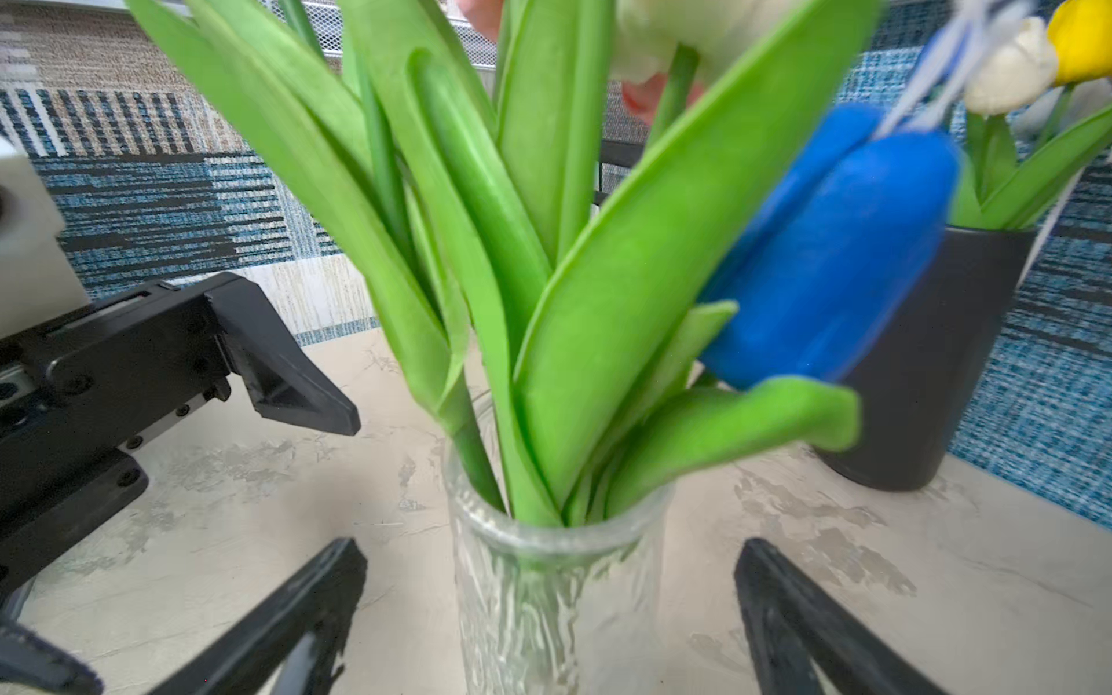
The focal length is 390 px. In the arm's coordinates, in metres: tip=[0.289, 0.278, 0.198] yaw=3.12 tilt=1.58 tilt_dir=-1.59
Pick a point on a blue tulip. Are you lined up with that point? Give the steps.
Blue tulip: at (831, 254)
Spot straight below the gripper: (545, 566)
Gap right in the picture ≈ 0.037 m
Gap up in the picture ≈ -0.011 m, after correcting for the viewing angle (in raw pixels, the point is above the landing spot)
Picture right, in the arm's axes = (cos(yaw), sin(yaw)) = (cos(3.12), sin(3.12)) = (-1.000, 0.022)
Picture up, in the arm's axes = (-sin(yaw), cos(yaw)) = (-0.022, -1.000)
Move = gap right × picture right + gap up × picture up = 0.037 × (-1.000, 0.022) + (-0.011) × (-0.022, -1.000) = (-0.037, 0.012) m
Goal = tip + move = (0.289, 0.278) + (-0.037, 0.012) = (0.252, 0.290) m
Distance to move = √((-0.037)² + 0.012²) = 0.039 m
Lined up (within 0.02 m)? 0.039 ≥ 0.02, so no
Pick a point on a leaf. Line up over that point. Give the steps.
Leaf: at (712, 425)
Spot straight below the gripper: (545, 566)
Gap right in the picture ≈ 0.026 m
Gap up in the picture ≈ -0.011 m, after correcting for the viewing angle (in raw pixels, the point is above the landing spot)
Picture right, in the arm's axes = (cos(yaw), sin(yaw)) = (cos(3.12), sin(3.12)) = (-1.000, 0.022)
Picture up, in the arm's axes = (-sin(yaw), cos(yaw)) = (-0.022, -1.000)
Move = gap right × picture right + gap up × picture up = 0.026 × (-1.000, 0.022) + (-0.011) × (-0.022, -1.000) = (-0.026, 0.012) m
Goal = tip + move = (0.289, 0.278) + (-0.026, 0.012) = (0.263, 0.290) m
Distance to move = √((-0.026)² + 0.012²) = 0.029 m
Lined up before moving (within 0.02 m)? 0.029 ≥ 0.02, so no
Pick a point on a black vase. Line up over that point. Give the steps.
Black vase: at (917, 375)
Spot straight below the gripper: (545, 566)
Gap right in the picture ≈ 0.287 m
Gap up in the picture ≈ 0.196 m
Picture right, in the arm's axes = (cos(yaw), sin(yaw)) = (cos(3.12), sin(3.12)) = (-1.000, 0.022)
Picture up, in the arm's axes = (-sin(yaw), cos(yaw)) = (-0.022, -1.000)
Move = gap right × picture right + gap up × picture up = 0.287 × (-1.000, 0.022) + 0.196 × (-0.022, -1.000) = (-0.291, -0.190) m
Goal = tip + move = (0.289, 0.278) + (-0.291, -0.190) = (-0.002, 0.088) m
Distance to move = √((-0.291)² + (-0.190)²) = 0.348 m
Lined up before moving (within 0.02 m)? 0.348 ≥ 0.02, so no
